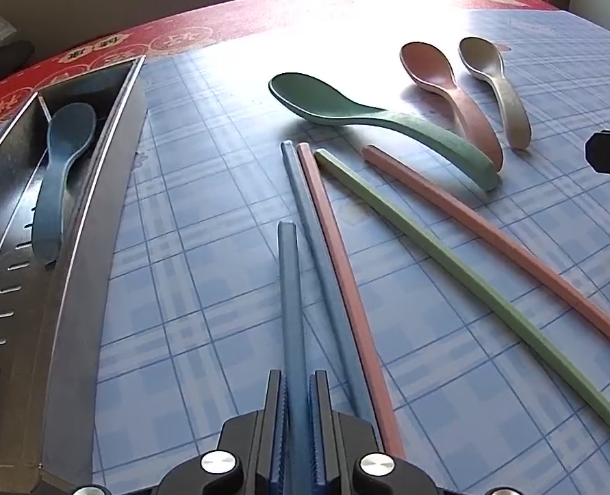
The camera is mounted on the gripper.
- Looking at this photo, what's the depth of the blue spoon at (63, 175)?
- 0.199 m
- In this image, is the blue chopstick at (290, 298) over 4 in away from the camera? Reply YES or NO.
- YES
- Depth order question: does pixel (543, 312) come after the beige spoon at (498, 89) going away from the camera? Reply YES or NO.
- NO
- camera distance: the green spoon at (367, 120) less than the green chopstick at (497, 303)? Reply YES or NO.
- NO
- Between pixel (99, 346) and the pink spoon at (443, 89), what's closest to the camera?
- pixel (99, 346)
